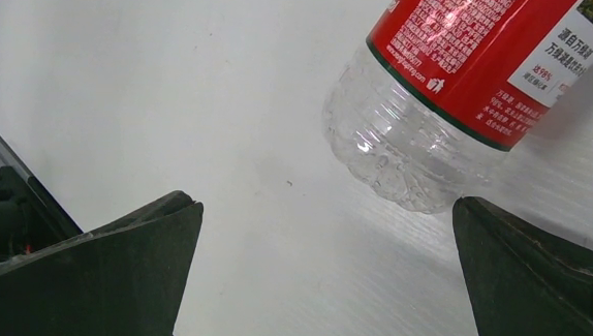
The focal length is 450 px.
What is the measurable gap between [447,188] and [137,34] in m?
0.297

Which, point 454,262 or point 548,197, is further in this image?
point 454,262

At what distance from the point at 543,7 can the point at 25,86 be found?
56.3 cm

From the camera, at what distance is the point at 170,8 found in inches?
12.81

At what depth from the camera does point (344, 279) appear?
0.225m

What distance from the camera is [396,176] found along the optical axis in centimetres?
14.4

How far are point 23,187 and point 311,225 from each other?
40.8 cm

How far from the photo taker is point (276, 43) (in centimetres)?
25.4

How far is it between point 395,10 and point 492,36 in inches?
1.23

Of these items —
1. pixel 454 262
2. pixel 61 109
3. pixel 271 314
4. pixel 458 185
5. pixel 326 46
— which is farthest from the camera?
pixel 61 109

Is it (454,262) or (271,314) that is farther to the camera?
(271,314)

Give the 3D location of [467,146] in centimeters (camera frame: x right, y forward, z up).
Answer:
(5.2, 13.1, 0.7)

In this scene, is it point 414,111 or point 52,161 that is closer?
point 414,111

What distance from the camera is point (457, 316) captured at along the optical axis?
18.5cm

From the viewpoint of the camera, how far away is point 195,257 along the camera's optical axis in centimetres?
31.0

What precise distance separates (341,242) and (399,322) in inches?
1.83

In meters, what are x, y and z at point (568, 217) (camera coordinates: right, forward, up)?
(0.099, 0.154, -0.018)

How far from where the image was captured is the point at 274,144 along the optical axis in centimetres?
25.7

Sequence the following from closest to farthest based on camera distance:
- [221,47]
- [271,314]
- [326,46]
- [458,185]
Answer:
[458,185], [326,46], [271,314], [221,47]

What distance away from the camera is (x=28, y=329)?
0.234 ft

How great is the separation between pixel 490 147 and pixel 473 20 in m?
0.039

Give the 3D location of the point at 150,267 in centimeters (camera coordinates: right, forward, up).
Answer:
(-3.6, 11.5, -2.5)

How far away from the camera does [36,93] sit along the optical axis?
19.85 inches
